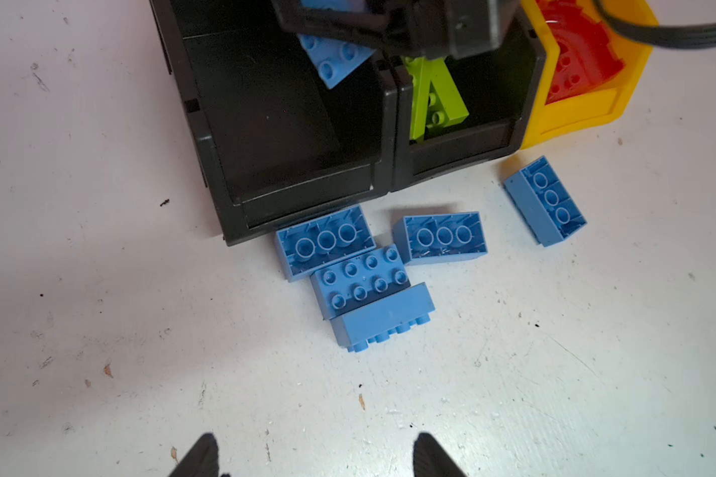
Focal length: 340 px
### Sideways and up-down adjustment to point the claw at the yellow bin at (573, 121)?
right by 22.1 centimeters, up by 6.0 centimeters

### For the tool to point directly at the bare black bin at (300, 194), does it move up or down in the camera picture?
up

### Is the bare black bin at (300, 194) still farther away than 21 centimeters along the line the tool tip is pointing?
no

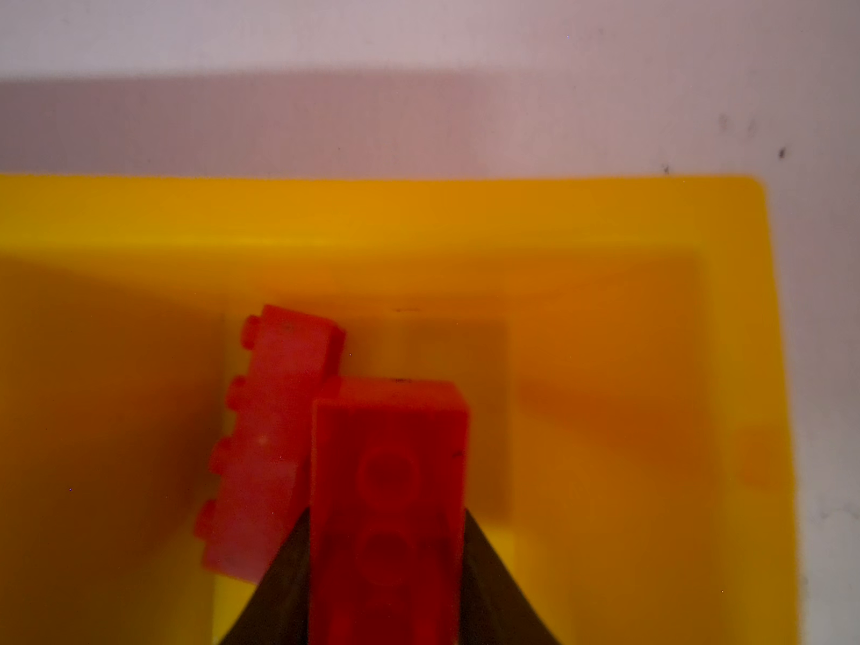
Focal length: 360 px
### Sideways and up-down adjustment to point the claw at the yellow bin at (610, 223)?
right by 3.4 centimeters, up by 7.6 centimeters

